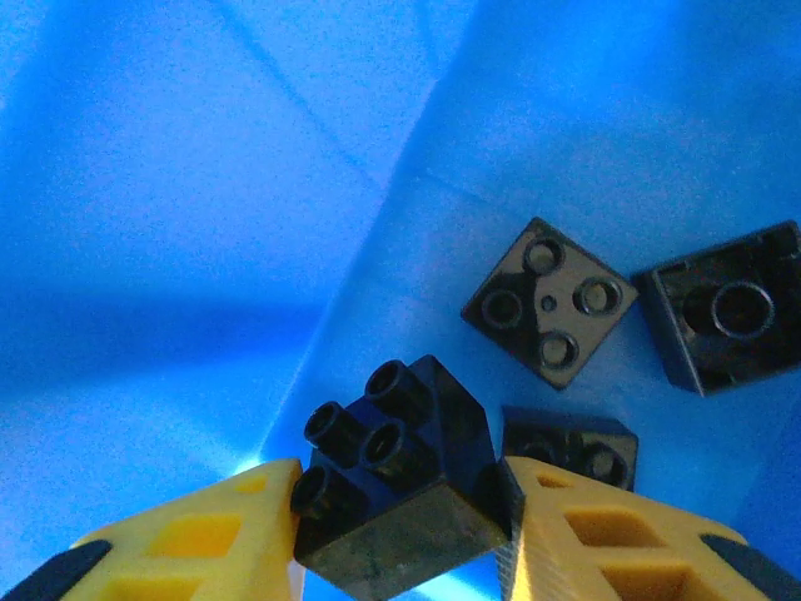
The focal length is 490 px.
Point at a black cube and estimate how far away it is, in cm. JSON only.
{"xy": [396, 482], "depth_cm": 7.5}
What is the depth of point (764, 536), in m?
0.118
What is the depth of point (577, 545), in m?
0.061
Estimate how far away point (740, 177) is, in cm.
13.2
